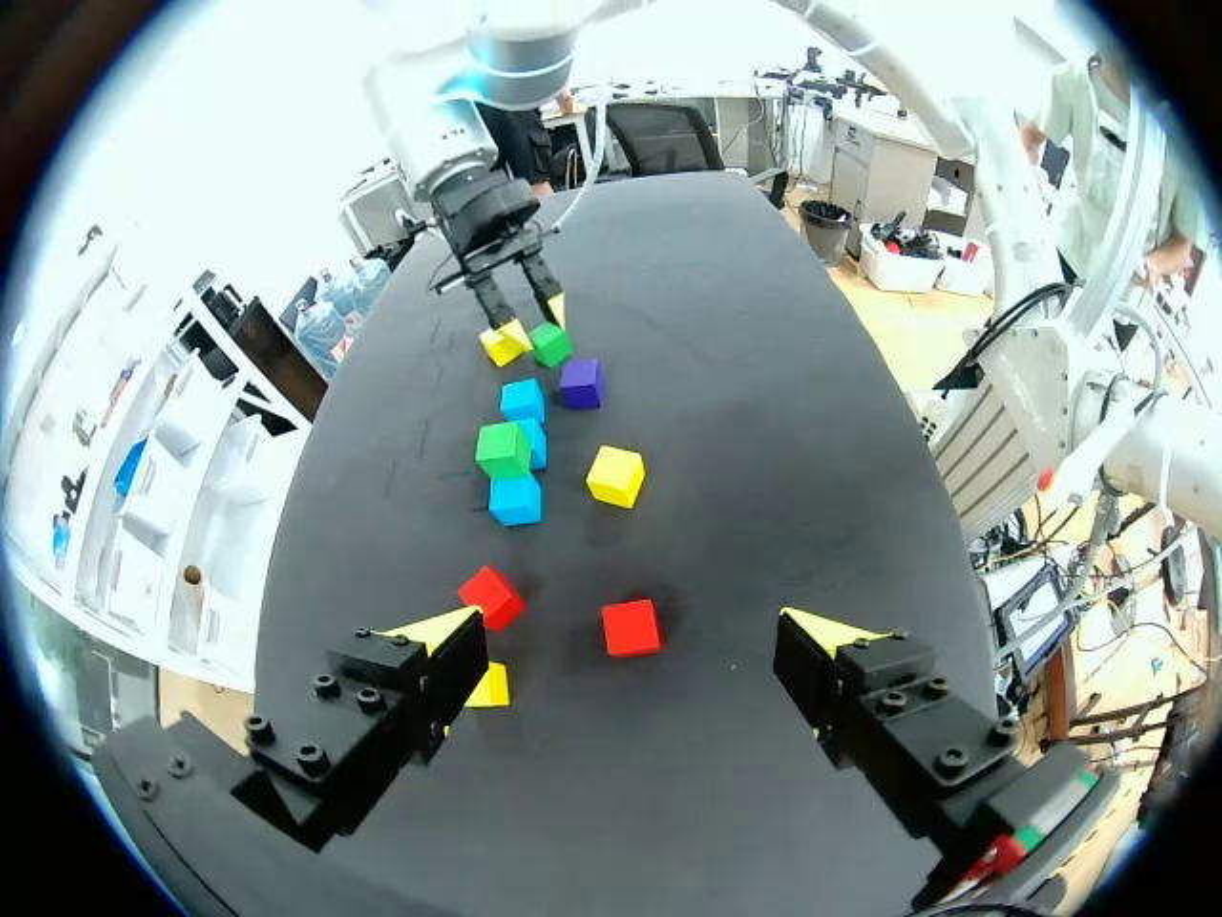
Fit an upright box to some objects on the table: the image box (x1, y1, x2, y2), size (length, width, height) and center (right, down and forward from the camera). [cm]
purple cube: [559, 357, 603, 409]; [3.4, 3.3, 3.0]; [-2.3, -6.2, 34.6] cm

